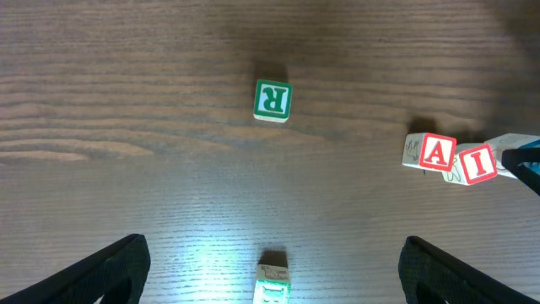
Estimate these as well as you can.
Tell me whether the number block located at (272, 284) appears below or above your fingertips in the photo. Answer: below
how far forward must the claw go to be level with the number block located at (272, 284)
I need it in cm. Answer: 8.6 centimetres
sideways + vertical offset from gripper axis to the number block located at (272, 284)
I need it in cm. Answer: 0.1 centimetres right and 12.7 centimetres down
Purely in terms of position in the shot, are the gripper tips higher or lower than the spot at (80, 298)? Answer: higher
